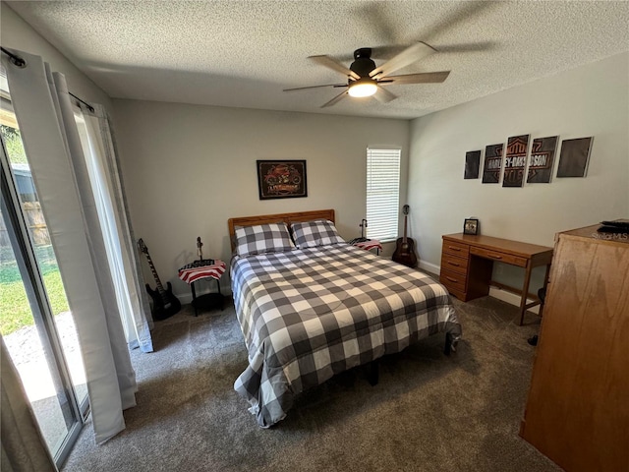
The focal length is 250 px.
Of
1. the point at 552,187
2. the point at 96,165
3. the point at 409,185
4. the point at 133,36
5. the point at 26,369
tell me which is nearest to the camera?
the point at 26,369

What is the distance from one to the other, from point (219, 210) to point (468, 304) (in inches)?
130

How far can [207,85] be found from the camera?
7.75 feet

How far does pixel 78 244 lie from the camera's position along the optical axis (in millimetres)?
1352

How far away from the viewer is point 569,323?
47.6 inches

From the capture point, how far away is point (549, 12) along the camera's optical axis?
1.44 metres

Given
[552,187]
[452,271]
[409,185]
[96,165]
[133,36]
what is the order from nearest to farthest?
[133,36] → [96,165] → [552,187] → [452,271] → [409,185]

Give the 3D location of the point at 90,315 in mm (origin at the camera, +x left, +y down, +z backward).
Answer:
(1284, 454, -1414)

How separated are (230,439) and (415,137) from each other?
438cm

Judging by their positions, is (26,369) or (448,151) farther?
(448,151)

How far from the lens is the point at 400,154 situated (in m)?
4.16

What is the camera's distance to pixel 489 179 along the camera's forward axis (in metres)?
3.02

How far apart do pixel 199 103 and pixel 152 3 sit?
1.73 meters

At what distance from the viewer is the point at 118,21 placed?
140 cm

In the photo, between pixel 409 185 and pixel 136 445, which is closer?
pixel 136 445

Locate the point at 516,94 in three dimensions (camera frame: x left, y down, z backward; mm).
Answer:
(-2178, -1521, -2656)

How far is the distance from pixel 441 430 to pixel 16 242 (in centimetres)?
260

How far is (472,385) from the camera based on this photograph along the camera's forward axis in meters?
1.81

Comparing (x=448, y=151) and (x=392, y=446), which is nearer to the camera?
(x=392, y=446)

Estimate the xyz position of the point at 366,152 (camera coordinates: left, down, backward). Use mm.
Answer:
(-822, -1324, -3926)

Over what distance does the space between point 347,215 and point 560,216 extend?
2.46 m

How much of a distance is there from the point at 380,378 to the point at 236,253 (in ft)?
6.91

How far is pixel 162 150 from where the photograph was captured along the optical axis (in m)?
2.87
